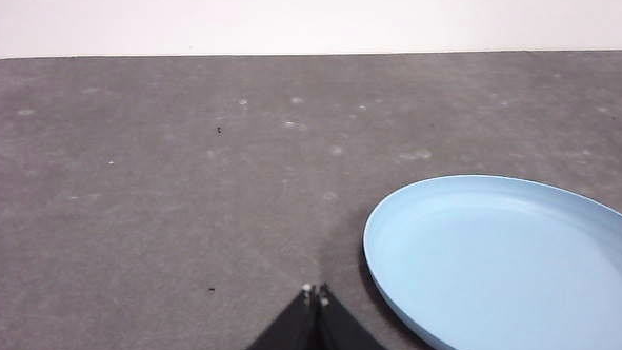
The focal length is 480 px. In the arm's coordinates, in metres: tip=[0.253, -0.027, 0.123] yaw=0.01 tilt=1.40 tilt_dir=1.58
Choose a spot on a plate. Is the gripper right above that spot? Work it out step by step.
Plate: at (513, 279)
Spot straight below the gripper: below the image
Offset right in the image ≈ 0.132 m
Offset up in the image ≈ 0.149 m
Image right, in the arm's axes = (cos(yaw), sin(yaw)) = (cos(0.01), sin(0.01)) = (1.000, 0.010)
Image up, in the arm's axes = (-sin(yaw), cos(yaw)) = (-0.010, 1.000)
Move = offset right × image right + offset up × image up = 0.132 × (1.000, 0.010) + 0.149 × (-0.010, 1.000) = (0.131, 0.150) m
New position = tip + move = (0.253, -0.027) + (0.131, 0.150) = (0.384, 0.123) m
Length of the move = √(0.131² + 0.150²) = 0.199 m
Lined up (within 0.02 m)? 0.199 ≥ 0.02, so no
